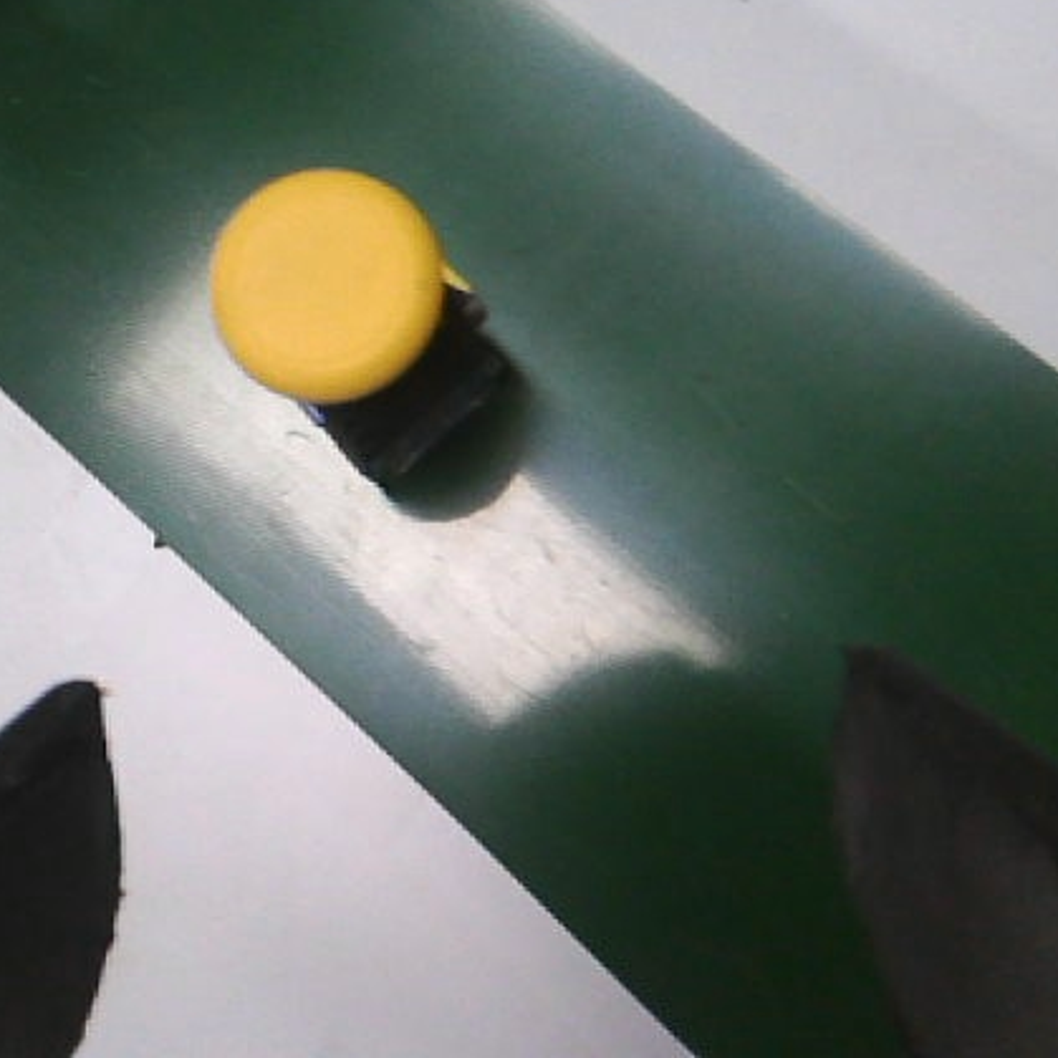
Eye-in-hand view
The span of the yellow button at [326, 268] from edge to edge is 35mm.
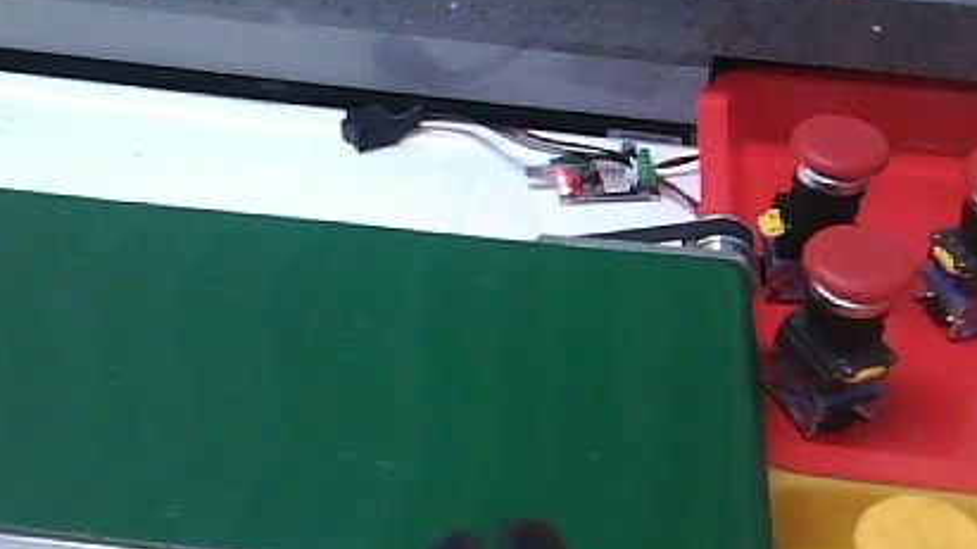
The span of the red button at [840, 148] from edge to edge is 36mm.
